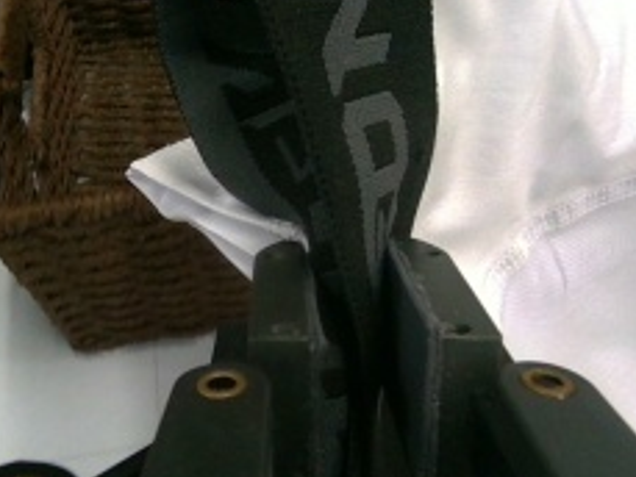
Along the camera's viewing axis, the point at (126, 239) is 24.3 cm out.
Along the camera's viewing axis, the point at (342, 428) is 8.4 cm out.
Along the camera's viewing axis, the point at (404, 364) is 8.2 cm out.
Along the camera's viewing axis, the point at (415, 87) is 9.2 cm out.
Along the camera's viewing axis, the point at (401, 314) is 8.4 cm out.
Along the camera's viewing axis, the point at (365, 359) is 8.8 cm out.
